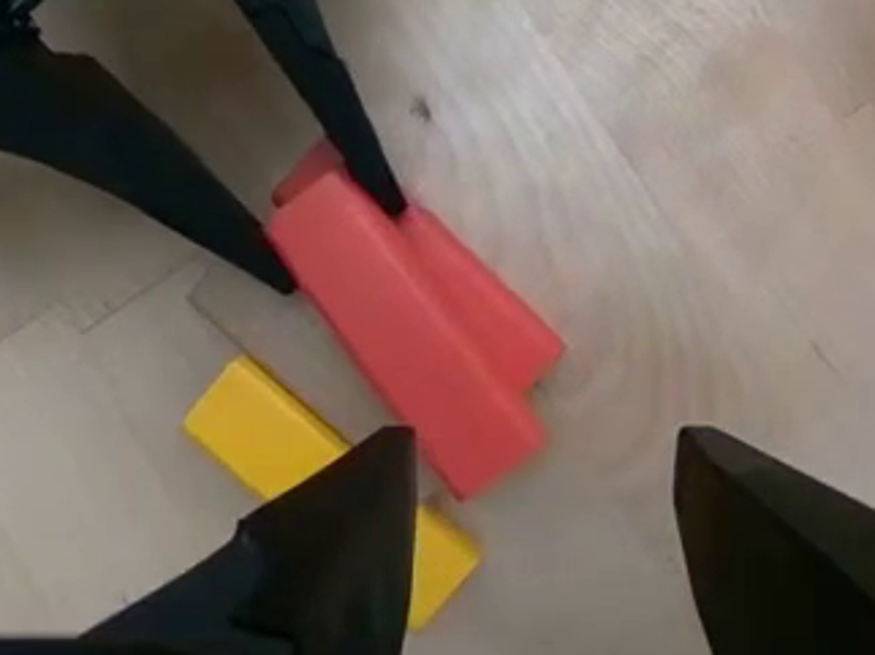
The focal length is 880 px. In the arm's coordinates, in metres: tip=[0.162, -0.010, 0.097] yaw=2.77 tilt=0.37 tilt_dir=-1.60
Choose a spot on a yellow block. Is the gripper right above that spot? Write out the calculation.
Yellow block: at (254, 425)
Where the gripper would land: (573, 383)
Offset right in the picture ≈ -0.072 m
Offset up in the picture ≈ -0.009 m
Picture right, in the arm's axes = (cos(yaw), sin(yaw)) = (cos(2.77), sin(2.77)) = (-0.932, 0.363)
Picture up, in the arm's axes = (-sin(yaw), cos(yaw)) = (-0.363, -0.932)
Move = offset right × picture right + offset up × picture up = -0.072 × (-0.932, 0.363) + (-0.009) × (-0.363, -0.932) = (0.070, -0.018) m
Goal = tip + move = (0.162, -0.010) + (0.070, -0.018) = (0.232, -0.028) m
Distance to move = √(0.070² + (-0.018)²) = 0.072 m
Lined up (within 0.02 m)? 0.072 ≥ 0.02, so no
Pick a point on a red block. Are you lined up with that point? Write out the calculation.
Red block: at (343, 248)
Where the gripper would land: (573, 383)
Offset right in the picture ≈ -0.048 m
Offset up in the picture ≈ 0.031 m
Picture right, in the arm's axes = (cos(yaw), sin(yaw)) = (cos(2.77), sin(2.77)) = (-0.932, 0.363)
Picture up, in the arm's axes = (-sin(yaw), cos(yaw)) = (-0.363, -0.932)
Move = offset right × picture right + offset up × picture up = -0.048 × (-0.932, 0.363) + 0.031 × (-0.363, -0.932) = (0.033, -0.046) m
Goal = tip + move = (0.162, -0.010) + (0.033, -0.046) = (0.195, -0.056) m
Distance to move = √(0.033² + (-0.046)²) = 0.057 m
Lined up (within 0.02 m)? 0.057 ≥ 0.02, so no
